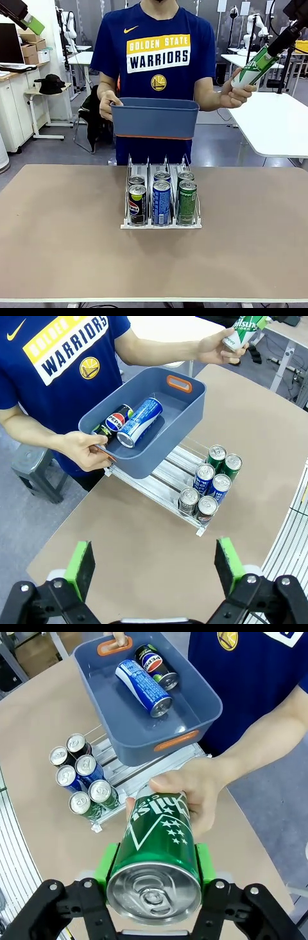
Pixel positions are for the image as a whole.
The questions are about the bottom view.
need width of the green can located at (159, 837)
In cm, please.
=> about 4.2 centimeters
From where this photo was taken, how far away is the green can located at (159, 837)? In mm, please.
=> about 117 millimeters
